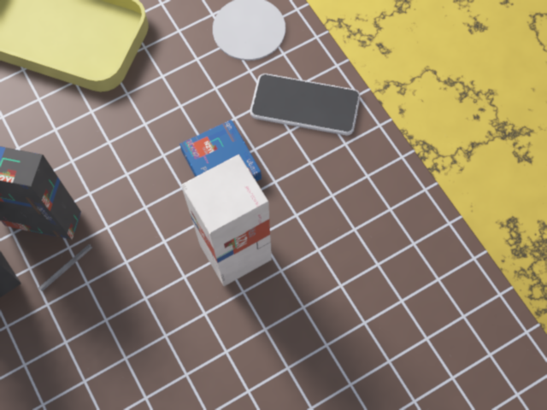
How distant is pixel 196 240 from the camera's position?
1018mm

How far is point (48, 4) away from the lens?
3.785 feet

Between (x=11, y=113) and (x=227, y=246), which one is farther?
(x=11, y=113)

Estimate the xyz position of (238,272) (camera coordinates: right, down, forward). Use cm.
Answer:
(-4.4, 8.3, 97.4)

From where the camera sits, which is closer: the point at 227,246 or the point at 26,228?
the point at 227,246

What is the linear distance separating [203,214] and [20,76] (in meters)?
0.456

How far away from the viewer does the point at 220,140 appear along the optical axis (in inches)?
41.05

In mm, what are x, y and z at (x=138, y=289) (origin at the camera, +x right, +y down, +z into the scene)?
(-171, 107, 995)

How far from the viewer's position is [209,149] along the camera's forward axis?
1038 millimetres

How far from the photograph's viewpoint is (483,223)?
76.93 inches

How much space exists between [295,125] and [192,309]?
0.288m

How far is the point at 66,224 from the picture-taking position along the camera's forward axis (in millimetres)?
987

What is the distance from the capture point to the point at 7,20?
1.145m

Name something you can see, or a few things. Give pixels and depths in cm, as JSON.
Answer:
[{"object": "box", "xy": [230, 219], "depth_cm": 81.3}]

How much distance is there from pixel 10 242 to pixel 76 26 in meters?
0.335

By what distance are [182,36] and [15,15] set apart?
24.8 centimetres

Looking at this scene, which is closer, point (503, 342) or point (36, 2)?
point (503, 342)

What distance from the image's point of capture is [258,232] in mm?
889
